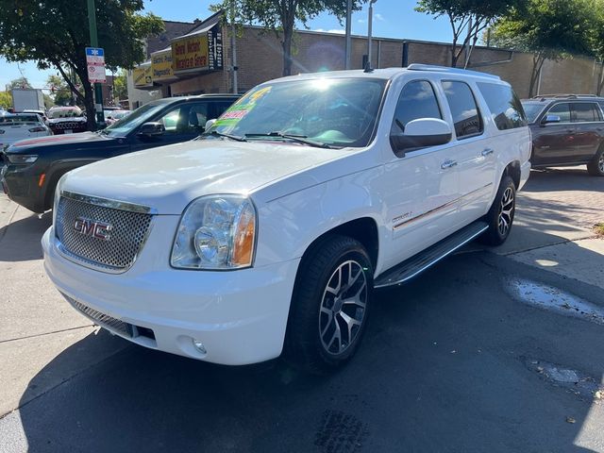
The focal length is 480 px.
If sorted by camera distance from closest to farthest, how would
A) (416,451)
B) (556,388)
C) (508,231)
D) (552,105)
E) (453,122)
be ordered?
(416,451) < (556,388) < (453,122) < (508,231) < (552,105)

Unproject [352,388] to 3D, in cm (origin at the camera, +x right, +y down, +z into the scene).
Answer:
(32, 102, 302)

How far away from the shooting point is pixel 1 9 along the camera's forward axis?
1616 centimetres

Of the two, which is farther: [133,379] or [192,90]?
[192,90]

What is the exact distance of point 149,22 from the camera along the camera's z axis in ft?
68.5

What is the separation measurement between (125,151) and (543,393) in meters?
5.80

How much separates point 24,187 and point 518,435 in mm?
6312

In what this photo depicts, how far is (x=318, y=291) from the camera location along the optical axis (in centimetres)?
277

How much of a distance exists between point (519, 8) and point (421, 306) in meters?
15.8

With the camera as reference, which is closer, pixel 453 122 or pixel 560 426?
pixel 560 426

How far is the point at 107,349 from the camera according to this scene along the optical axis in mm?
3496

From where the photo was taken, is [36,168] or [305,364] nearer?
[305,364]

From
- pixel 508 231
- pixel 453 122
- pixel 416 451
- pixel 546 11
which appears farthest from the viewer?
pixel 546 11

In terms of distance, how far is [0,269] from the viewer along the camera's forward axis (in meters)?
5.12

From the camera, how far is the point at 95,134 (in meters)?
7.24

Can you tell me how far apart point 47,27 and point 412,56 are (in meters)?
15.5

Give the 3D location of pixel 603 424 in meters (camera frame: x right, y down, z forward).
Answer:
(1.70, 1.12, 2.71)

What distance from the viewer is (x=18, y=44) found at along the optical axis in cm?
1772

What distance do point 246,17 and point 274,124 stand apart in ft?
33.2

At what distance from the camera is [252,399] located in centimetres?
293

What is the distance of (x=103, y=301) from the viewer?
2635 millimetres

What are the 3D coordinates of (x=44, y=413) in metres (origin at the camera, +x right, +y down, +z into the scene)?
(-1.50, 1.09, 2.80)

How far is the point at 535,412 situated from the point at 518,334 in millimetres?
1034
